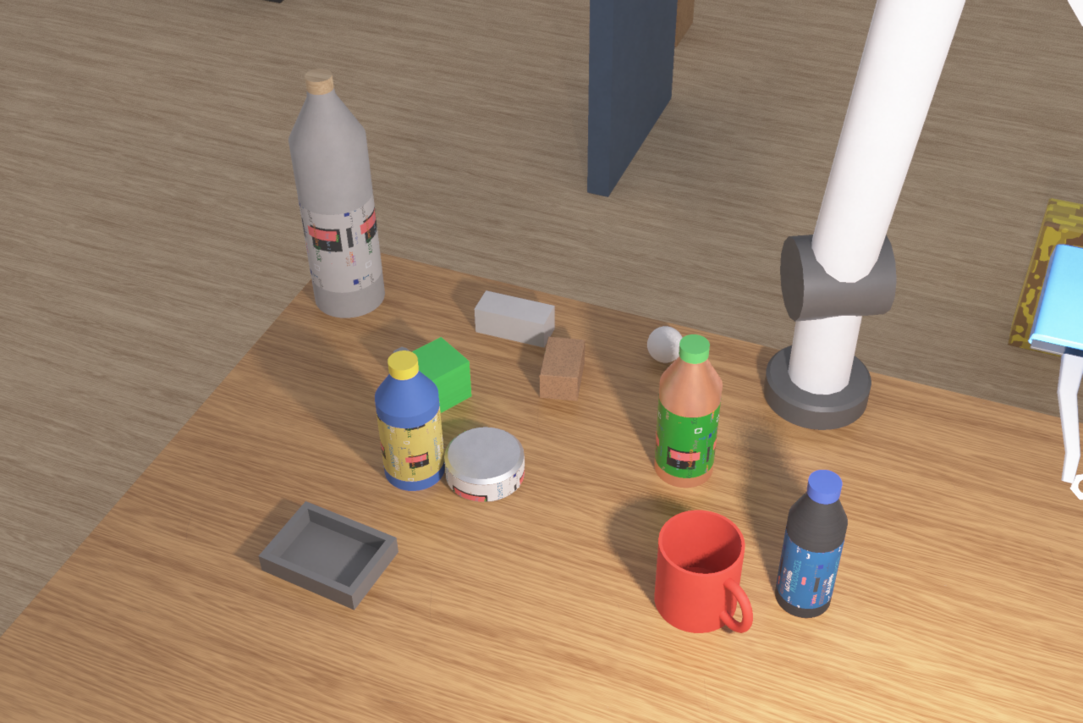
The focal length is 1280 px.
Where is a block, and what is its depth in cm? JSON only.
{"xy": [514, 318], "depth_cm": 152.0}
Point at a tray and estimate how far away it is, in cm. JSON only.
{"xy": [329, 554], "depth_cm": 129.4}
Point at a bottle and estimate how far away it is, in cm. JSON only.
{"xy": [812, 548], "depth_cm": 116.4}
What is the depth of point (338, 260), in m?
1.521
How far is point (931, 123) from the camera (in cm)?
319.2
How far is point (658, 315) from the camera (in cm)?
264.4
